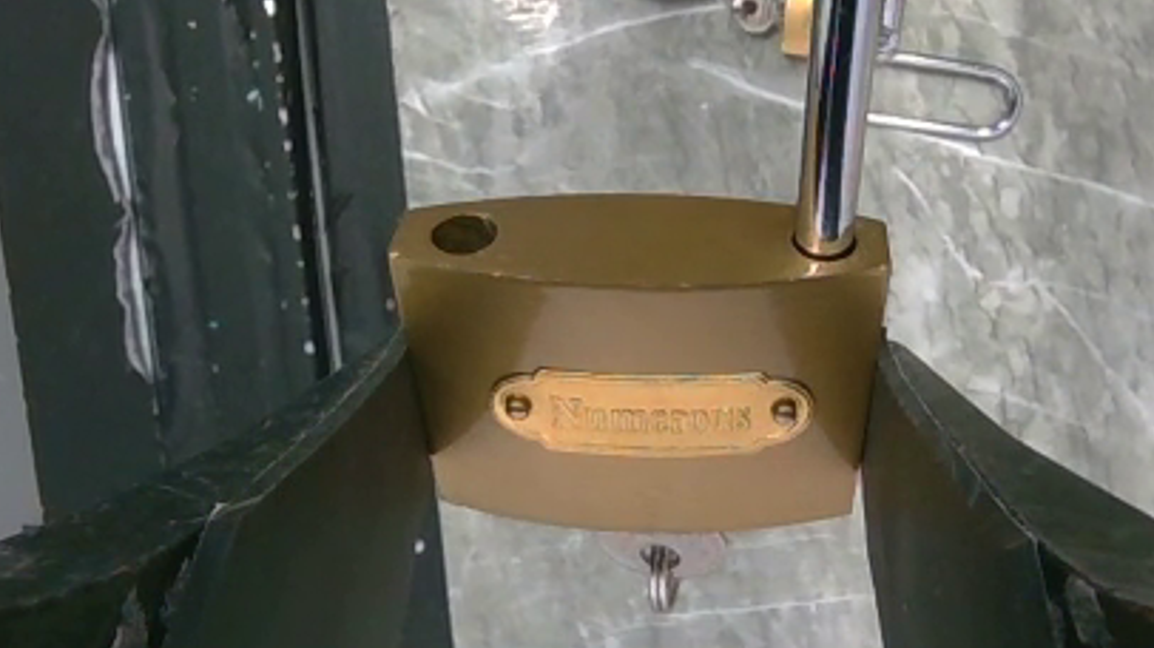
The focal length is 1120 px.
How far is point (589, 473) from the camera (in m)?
0.141
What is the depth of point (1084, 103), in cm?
36.1
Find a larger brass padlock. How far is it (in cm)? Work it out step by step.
Position in the image: (638, 362)
Endpoints: (413, 363), (871, 363)
Size in pixels = 871 − 413 = 458 px
Actual size ≈ 5.4 cm
Depth = focal length × actual size / size in pixels = 1120 × 5.4 / 458 = 13.2 cm
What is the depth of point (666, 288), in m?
0.122
